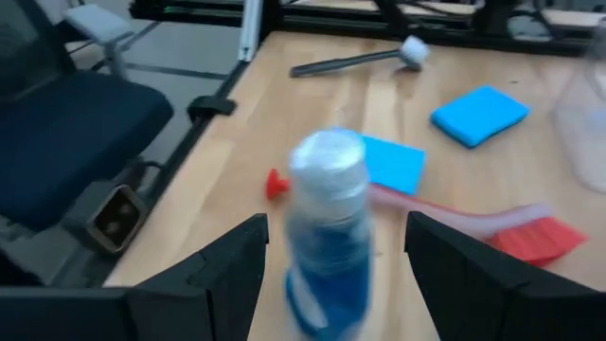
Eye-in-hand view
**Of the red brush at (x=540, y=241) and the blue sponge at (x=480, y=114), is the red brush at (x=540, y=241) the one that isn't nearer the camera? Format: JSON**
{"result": "no"}

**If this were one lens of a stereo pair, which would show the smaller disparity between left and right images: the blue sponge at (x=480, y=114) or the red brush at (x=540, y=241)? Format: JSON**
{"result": "the blue sponge"}

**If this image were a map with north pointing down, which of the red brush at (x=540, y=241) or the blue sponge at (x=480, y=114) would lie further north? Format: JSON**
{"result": "the red brush"}

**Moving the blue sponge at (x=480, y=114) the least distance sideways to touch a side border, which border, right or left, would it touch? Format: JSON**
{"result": "right"}

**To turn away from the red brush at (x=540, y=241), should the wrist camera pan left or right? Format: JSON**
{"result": "left"}

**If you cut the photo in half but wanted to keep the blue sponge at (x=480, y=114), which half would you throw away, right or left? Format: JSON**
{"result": "left"}

